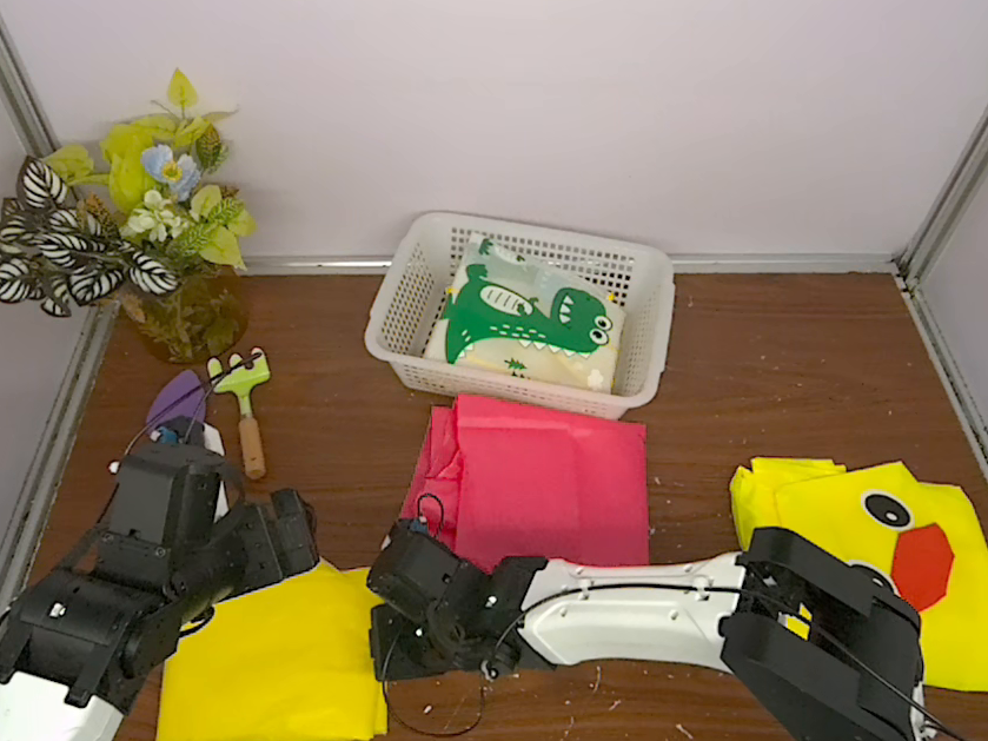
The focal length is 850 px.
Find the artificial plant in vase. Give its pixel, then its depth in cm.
(147, 218), 96.7 cm
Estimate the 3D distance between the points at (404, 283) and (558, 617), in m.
0.586
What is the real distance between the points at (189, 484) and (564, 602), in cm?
27.2
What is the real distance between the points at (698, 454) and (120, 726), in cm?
71.2
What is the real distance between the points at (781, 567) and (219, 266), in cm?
71.2
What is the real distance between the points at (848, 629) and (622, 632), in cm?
13.7
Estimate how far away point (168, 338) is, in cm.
111.4
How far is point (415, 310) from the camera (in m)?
1.135
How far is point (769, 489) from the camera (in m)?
0.975
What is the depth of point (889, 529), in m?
0.956
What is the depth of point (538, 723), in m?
0.842
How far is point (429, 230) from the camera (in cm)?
115.3
